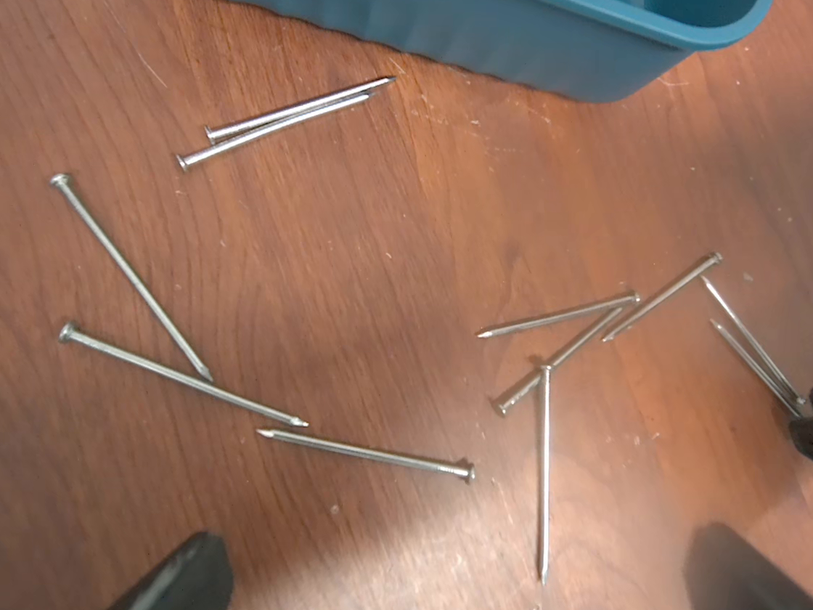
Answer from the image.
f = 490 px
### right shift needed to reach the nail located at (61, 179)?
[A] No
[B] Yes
[A]

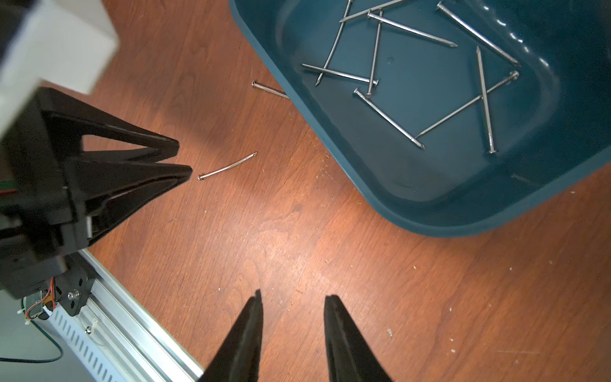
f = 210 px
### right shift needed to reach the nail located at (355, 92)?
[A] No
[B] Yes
[B]

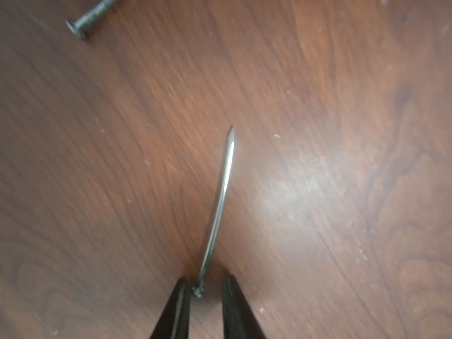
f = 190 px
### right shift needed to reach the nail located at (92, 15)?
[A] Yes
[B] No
[B]

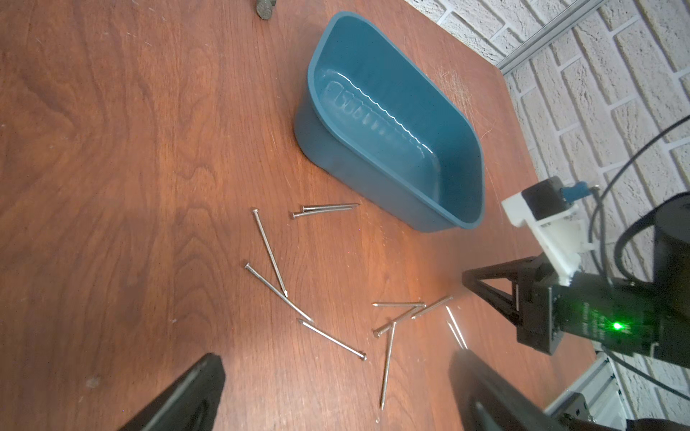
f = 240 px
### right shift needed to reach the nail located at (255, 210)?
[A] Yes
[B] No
[B]

